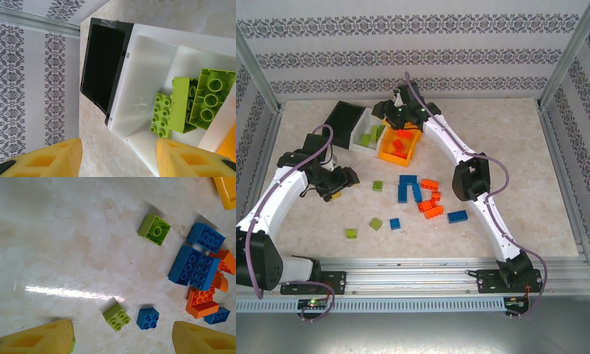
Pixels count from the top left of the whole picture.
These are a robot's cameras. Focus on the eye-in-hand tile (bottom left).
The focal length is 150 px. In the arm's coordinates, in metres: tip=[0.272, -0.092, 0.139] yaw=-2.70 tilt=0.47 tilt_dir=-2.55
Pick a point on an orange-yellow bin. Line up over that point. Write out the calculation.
Orange-yellow bin: at (231, 190)
Going straight down, the gripper lands at: (79, 264)
Gap right in the image ≈ 0.212 m
Gap up in the image ≈ 0.092 m
Image right, in the arm's axes = (cos(yaw), sin(yaw)) = (cos(-2.70), sin(-2.70)) = (-0.904, -0.427)
Image up, in the arm's axes = (-sin(yaw), cos(yaw)) = (0.427, -0.904)
Move = gap right * image right + gap up * image up = 0.212 * (-0.904, -0.427) + 0.092 * (0.427, -0.904) = (-0.152, -0.174) m
New position = tip + move = (0.272, -0.092) + (-0.152, -0.174) = (0.120, -0.266) m
Distance to move = sqrt((-0.152)^2 + (-0.174)^2) = 0.231 m
Already lined up (within 0.02 m)? 0.231 >= 0.02, so no
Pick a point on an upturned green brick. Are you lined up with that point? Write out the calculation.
Upturned green brick: at (154, 230)
Going straight down, the gripper lands at: (79, 264)
Gap right in the image ≈ 0.103 m
Gap up in the image ≈ 0.040 m
Image right, in the arm's axes = (cos(yaw), sin(yaw)) = (cos(-2.70), sin(-2.70)) = (-0.904, -0.427)
Image up, in the arm's axes = (-sin(yaw), cos(yaw)) = (0.427, -0.904)
Move = gap right * image right + gap up * image up = 0.103 * (-0.904, -0.427) + 0.040 * (0.427, -0.904) = (-0.076, -0.080) m
New position = tip + move = (0.272, -0.092) + (-0.076, -0.080) = (0.196, -0.172) m
Distance to move = sqrt((-0.076)^2 + (-0.080)^2) = 0.110 m
Lined up (within 0.02 m)? 0.110 >= 0.02, so no
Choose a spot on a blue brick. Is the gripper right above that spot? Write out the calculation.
Blue brick: at (148, 318)
Going straight down, the gripper lands at: (79, 264)
Gap right in the image ≈ 0.101 m
Gap up in the image ≈ -0.105 m
Image right, in the arm's axes = (cos(yaw), sin(yaw)) = (cos(-2.70), sin(-2.70)) = (-0.904, -0.427)
Image up, in the arm's axes = (-sin(yaw), cos(yaw)) = (0.427, -0.904)
Move = gap right * image right + gap up * image up = 0.101 * (-0.904, -0.427) + (-0.105) * (0.427, -0.904) = (-0.136, 0.052) m
New position = tip + move = (0.272, -0.092) + (-0.136, 0.052) = (0.136, -0.040) m
Distance to move = sqrt((-0.136)^2 + 0.052^2) = 0.146 m
Lined up (within 0.02 m)? 0.146 >= 0.02, so no
